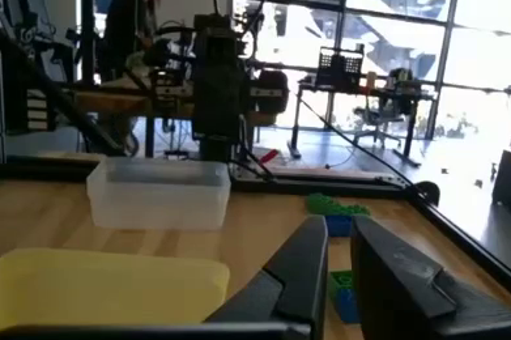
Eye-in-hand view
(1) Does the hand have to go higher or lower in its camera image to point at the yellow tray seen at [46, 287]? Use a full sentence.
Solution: In the camera picture, the jaws need to travel toward the yellow tray seen at [46, 287] by going down.
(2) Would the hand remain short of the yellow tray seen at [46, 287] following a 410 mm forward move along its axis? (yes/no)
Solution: No.
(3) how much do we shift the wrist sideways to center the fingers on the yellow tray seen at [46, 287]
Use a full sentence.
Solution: Lining my fingers up with the yellow tray seen at [46, 287] takes a sideways move of 234 mm to the left.
